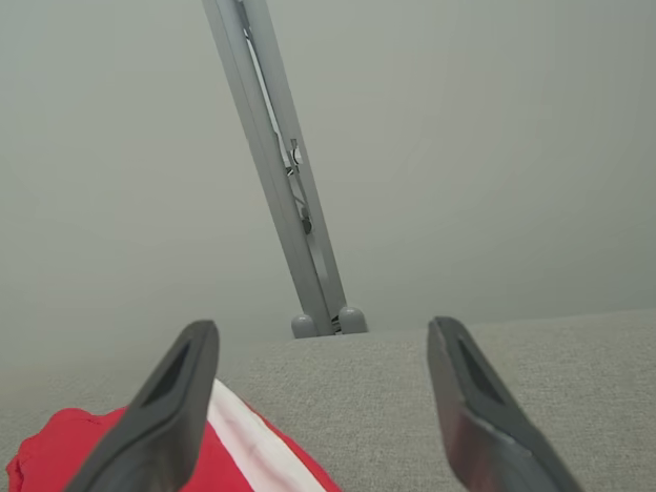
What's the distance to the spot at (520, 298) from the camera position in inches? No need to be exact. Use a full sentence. In this image, the depth of the spot at (520, 298) is roughly 27 inches.
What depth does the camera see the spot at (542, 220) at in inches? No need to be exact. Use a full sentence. The spot at (542, 220) has a depth from the camera of 25 inches.
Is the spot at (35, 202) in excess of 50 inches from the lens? No
